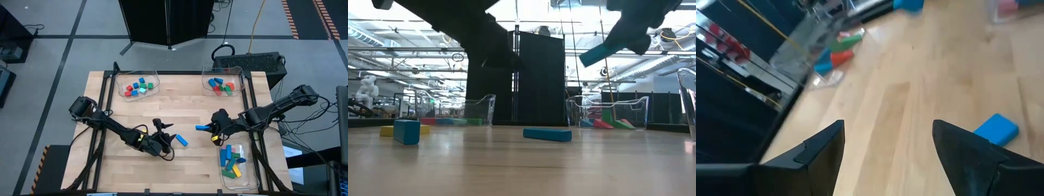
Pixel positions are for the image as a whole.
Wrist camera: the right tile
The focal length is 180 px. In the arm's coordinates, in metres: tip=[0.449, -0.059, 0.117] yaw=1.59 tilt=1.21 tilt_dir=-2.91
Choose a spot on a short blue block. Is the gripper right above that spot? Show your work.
Short blue block: at (996, 129)
Going straight down, the gripper lands at: (939, 191)
Gap right in the image ≈ 0.074 m
Gap up in the image ≈ 0.041 m
Image right, in the arm's axes = (cos(yaw), sin(yaw)) = (cos(1.59), sin(1.59)) = (-0.019, 1.000)
Image up, in the arm's axes = (-sin(yaw), cos(yaw)) = (-1.000, -0.019)
Move = gap right · image right + gap up · image up = 0.074 · (-0.019, 1.000) + 0.041 · (-1.000, -0.019) = (-0.042, 0.073) m
Target = tip + move = (0.449, -0.059) + (-0.042, 0.073) = (0.407, 0.014) m
Length of the move = √((-0.042)² + 0.073²) = 0.084 m
Lined up (within 0.02 m)? 0.084 ≥ 0.02, so no
